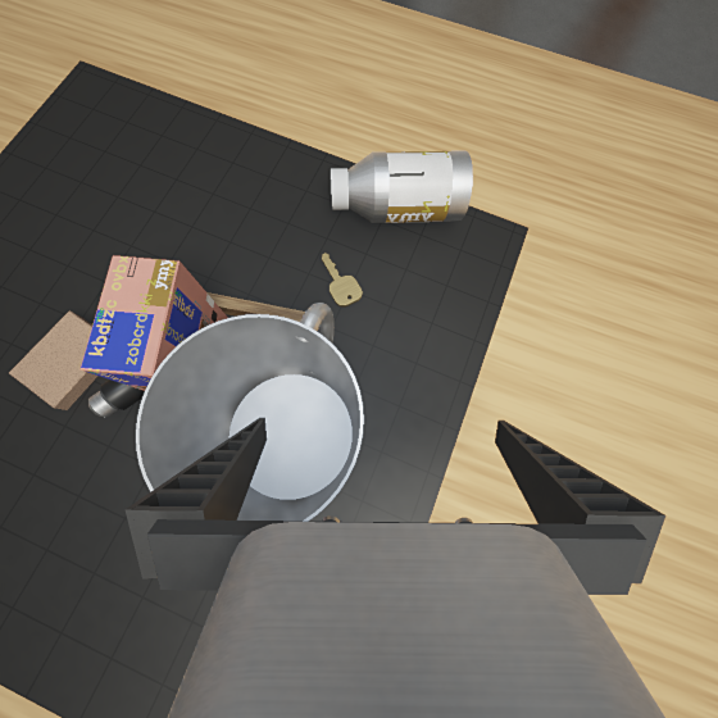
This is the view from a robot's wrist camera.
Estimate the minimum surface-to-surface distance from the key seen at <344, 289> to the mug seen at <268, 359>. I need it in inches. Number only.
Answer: 1.9
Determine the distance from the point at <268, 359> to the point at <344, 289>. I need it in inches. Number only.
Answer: 3.8
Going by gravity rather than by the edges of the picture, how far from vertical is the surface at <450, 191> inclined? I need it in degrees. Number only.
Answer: 43
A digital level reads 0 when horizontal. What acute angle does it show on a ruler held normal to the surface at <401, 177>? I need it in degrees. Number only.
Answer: 67
